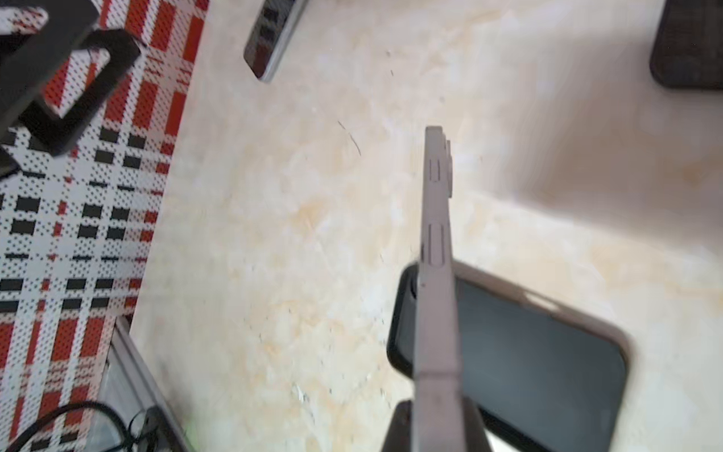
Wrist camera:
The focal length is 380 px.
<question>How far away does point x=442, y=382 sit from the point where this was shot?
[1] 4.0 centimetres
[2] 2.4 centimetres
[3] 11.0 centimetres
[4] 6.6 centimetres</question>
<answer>4</answer>
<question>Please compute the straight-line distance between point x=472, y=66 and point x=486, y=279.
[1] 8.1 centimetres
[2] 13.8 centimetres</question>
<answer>2</answer>
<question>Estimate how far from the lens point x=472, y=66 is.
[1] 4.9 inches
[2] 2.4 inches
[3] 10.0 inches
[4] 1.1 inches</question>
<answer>3</answer>
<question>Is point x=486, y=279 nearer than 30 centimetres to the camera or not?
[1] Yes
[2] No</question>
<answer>1</answer>
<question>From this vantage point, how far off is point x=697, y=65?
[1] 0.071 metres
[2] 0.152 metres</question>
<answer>2</answer>
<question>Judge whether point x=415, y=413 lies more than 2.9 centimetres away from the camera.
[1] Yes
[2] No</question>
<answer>1</answer>
